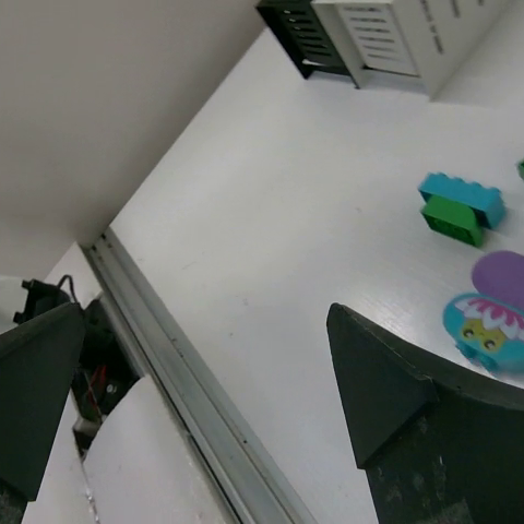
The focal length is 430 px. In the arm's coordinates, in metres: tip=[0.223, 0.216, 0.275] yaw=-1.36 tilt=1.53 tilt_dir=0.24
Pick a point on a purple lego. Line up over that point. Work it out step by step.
Purple lego: pixel (510, 277)
Spot straight below the gripper: (431, 452)
Offset right in the image ≈ 0.093 m
Offset up in the image ≈ 0.098 m
Image right, in the arm's axes = (cos(yaw), sin(yaw)) = (cos(-1.36), sin(-1.36)) = (0.209, -0.978)
Image up, in the arm's axes = (-sin(yaw), cos(yaw)) = (0.978, 0.209)
Move = offset right · image right + offset up · image up = 0.093 · (0.209, -0.978) + 0.098 · (0.978, 0.209) = (0.115, -0.070) m
Goal = tip + move = (0.223, 0.216) + (0.115, -0.070) = (0.338, 0.146) m
Length of the move = √(0.115² + (-0.070)²) = 0.135 m
Lined up already (within 0.02 m)? 0.135 ≥ 0.02, so no
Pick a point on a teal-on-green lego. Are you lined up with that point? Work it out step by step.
Teal-on-green lego: pixel (486, 201)
Spot straight below the gripper: (431, 452)
Offset right in the image ≈ 0.101 m
Offset up in the image ≈ 0.167 m
Image right, in the arm's axes = (cos(yaw), sin(yaw)) = (cos(-1.36), sin(-1.36)) = (0.209, -0.978)
Image up, in the arm's axes = (-sin(yaw), cos(yaw)) = (0.978, 0.209)
Move = offset right · image right + offset up · image up = 0.101 · (0.209, -0.978) + 0.167 · (0.978, 0.209) = (0.184, -0.064) m
Goal = tip + move = (0.223, 0.216) + (0.184, -0.064) = (0.407, 0.152) m
Length of the move = √(0.184² + (-0.064)²) = 0.195 m
Lined up (within 0.02 m)? 0.195 ≥ 0.02, so no
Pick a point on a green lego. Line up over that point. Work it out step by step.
Green lego: pixel (452, 218)
Spot straight below the gripper: (431, 452)
Offset right in the image ≈ 0.074 m
Offset up in the image ≈ 0.164 m
Image right, in the arm's axes = (cos(yaw), sin(yaw)) = (cos(-1.36), sin(-1.36)) = (0.209, -0.978)
Image up, in the arm's axes = (-sin(yaw), cos(yaw)) = (0.978, 0.209)
Move = offset right · image right + offset up · image up = 0.074 · (0.209, -0.978) + 0.164 · (0.978, 0.209) = (0.176, -0.038) m
Goal = tip + move = (0.223, 0.216) + (0.176, -0.038) = (0.399, 0.178) m
Length of the move = √(0.176² + (-0.038)²) = 0.180 m
Lined up already (within 0.02 m)? 0.180 ≥ 0.02, so no
